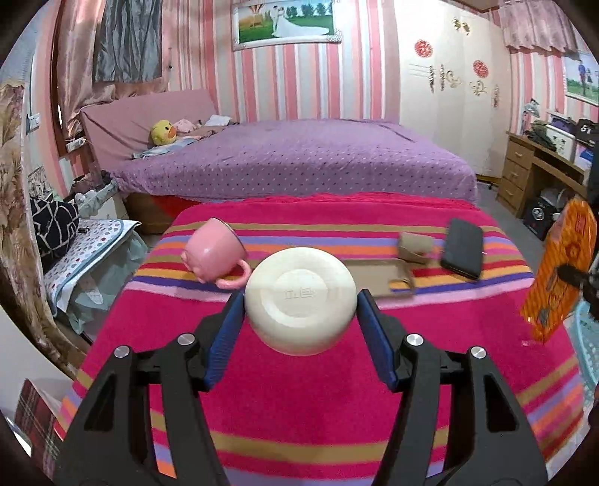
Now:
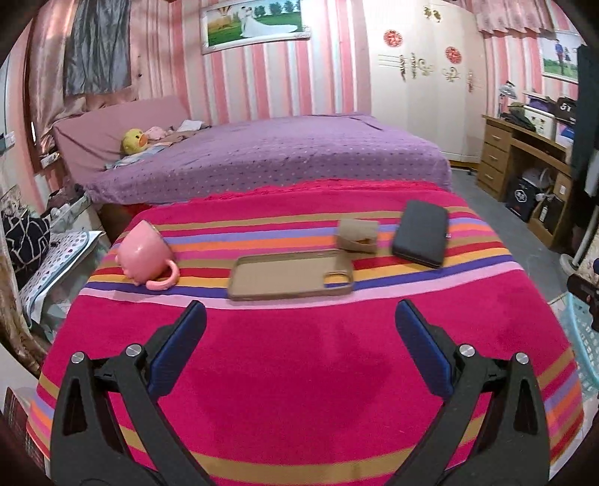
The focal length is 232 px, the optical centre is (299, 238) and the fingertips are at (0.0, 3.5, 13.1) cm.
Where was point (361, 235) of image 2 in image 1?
[420, 248]
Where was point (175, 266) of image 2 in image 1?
[247, 266]
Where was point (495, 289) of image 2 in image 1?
[521, 301]
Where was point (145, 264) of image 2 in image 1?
[217, 262]
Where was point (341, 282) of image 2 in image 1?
[404, 288]
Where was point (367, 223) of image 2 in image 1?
[423, 237]
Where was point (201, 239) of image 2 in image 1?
[268, 241]
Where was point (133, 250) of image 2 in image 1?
[204, 248]
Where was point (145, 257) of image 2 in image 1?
[217, 256]
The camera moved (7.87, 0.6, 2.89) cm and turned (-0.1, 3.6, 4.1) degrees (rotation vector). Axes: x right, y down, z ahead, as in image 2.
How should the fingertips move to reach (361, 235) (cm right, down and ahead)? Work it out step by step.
Match in image 1: (420, 248)
Lens distortion: too large to triangulate
Depth by eye ≈ 28.6 cm
Right of the camera ≈ 7.8 cm
Down from the camera ≈ -0.3 cm
Offset = (right, down, depth) − fingertips = (7.8, -0.3, 28.6) − (0.0, 3.5, 13.1) = (7.8, -3.8, 15.5) cm
If I closed now, would that point be between the fingertips? no
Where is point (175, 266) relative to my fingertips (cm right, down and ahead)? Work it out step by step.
Match in image 1: (247, 266)
Lens distortion: too large to triangulate
Depth by eye ≈ 27.6 cm
Right of the camera ≈ -16.6 cm
Down from the camera ≈ 3.8 cm
Offset = (right, down, depth) − fingertips = (-16.6, 3.8, 27.6) − (0.0, 3.5, 13.1) = (-16.6, 0.3, 14.5) cm
If I closed now, would that point be between the fingertips? no
